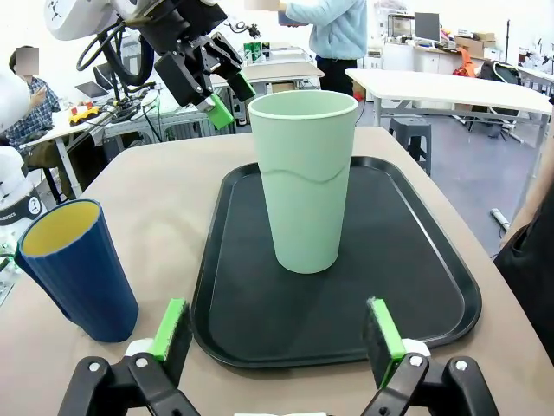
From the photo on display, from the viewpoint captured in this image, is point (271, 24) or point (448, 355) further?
point (271, 24)

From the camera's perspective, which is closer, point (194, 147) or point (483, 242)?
point (194, 147)

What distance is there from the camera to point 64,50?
2.672m

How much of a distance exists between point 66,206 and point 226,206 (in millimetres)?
215

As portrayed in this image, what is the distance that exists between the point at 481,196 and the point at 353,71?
1446mm

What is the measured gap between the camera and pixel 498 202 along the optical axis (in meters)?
1.903

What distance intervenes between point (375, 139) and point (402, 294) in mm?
405

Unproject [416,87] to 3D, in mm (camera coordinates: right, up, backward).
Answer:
(527, 482, -1036)

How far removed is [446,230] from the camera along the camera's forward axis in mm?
341

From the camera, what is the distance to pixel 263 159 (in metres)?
0.251

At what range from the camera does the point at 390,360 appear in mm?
90

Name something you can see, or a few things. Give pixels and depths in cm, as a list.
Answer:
- mint-green tumbler [305,186]: 24.7 cm

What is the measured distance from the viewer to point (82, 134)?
1695 millimetres

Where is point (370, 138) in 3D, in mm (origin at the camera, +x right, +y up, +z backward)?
(187, 155, -597)

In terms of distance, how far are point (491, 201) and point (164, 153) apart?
2.238 meters

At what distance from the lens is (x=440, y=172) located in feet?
7.617

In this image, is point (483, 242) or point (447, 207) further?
point (483, 242)

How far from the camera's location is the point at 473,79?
130.3cm
